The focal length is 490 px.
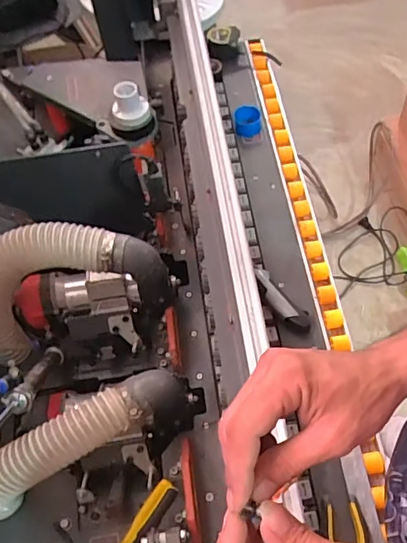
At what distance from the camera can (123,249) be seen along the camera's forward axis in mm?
634

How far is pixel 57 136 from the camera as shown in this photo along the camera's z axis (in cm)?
96.2

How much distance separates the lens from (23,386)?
1.872ft

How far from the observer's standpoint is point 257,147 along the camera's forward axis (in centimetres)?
94.8

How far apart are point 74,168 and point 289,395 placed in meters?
0.526

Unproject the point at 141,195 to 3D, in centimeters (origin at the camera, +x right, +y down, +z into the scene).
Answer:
(-8.5, -10.5, 76.5)

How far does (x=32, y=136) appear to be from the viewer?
0.870 meters

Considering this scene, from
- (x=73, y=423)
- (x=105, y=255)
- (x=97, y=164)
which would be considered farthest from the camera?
(x=97, y=164)

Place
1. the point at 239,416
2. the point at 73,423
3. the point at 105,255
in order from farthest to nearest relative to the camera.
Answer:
1. the point at 105,255
2. the point at 73,423
3. the point at 239,416

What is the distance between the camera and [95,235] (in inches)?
25.22

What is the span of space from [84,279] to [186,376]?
0.197 metres

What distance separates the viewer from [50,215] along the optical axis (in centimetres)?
78.2

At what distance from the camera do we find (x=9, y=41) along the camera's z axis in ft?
3.863

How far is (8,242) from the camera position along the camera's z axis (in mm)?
633

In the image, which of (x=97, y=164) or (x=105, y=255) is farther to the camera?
(x=97, y=164)

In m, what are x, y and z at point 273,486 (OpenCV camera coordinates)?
(0.043, 0.133, 0.285)

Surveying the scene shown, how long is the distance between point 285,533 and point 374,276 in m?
1.436

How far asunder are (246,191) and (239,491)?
670mm

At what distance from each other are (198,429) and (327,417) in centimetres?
39.9

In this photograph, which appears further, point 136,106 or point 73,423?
point 136,106

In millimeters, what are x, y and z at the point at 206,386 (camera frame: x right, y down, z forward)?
(7, 165, 685)

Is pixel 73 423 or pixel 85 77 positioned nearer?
pixel 73 423

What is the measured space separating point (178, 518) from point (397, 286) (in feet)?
3.921
